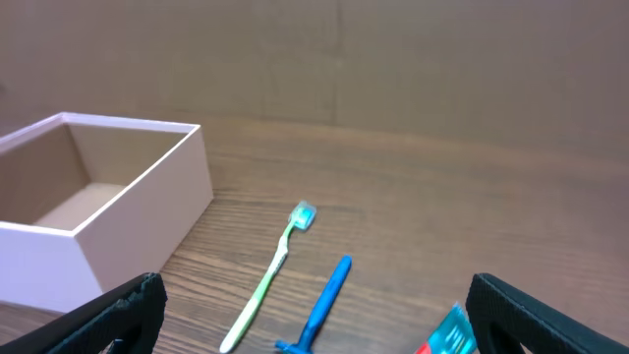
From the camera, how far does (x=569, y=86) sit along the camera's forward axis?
0.50 meters

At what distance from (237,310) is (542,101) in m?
0.56

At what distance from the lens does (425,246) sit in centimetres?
35.1

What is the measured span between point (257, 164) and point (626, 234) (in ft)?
1.56

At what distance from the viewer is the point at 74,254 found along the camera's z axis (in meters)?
0.22

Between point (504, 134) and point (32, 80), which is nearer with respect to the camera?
point (504, 134)

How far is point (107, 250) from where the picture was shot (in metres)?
0.24

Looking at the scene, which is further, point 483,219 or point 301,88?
point 301,88

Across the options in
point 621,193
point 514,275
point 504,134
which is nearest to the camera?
point 514,275

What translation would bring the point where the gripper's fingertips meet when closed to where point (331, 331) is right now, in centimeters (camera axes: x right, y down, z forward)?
(1.7, 9.6, 17.1)

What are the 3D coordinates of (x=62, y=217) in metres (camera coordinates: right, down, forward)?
(-0.300, 0.051, 0.380)

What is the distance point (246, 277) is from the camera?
0.31 m

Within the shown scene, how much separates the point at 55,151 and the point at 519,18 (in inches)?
25.89

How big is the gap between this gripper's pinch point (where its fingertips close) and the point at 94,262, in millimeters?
214

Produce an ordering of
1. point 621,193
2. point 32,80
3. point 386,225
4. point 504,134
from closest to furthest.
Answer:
point 386,225, point 621,193, point 504,134, point 32,80

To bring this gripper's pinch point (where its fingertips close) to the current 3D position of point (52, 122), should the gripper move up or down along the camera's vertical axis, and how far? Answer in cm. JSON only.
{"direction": "up", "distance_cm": 9.8}

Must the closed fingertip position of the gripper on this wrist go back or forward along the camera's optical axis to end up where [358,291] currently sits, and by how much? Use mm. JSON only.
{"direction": "forward", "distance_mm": 206}

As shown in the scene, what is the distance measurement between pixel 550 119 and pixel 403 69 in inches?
10.25

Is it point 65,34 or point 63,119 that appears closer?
point 63,119

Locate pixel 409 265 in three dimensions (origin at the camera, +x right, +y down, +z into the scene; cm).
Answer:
(10.1, 9.3, 32.7)

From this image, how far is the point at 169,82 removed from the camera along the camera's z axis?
665 millimetres

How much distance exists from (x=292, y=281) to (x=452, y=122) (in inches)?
16.90

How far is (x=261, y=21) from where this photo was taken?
1.837 feet

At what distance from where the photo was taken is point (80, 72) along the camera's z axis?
704mm

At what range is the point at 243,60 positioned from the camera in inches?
23.80

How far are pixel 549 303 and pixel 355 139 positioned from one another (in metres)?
0.37

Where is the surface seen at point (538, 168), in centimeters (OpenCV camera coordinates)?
(35.7, -1.1, 49.9)
